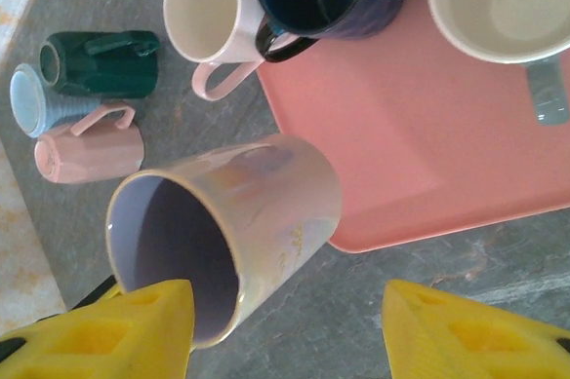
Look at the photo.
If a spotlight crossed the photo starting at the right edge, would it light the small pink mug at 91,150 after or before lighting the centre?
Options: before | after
after
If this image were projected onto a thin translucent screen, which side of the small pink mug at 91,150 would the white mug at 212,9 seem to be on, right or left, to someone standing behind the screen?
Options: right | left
left
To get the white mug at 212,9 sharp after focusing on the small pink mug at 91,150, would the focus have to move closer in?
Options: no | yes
yes
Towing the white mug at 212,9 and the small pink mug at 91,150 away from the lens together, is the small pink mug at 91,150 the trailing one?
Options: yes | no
no
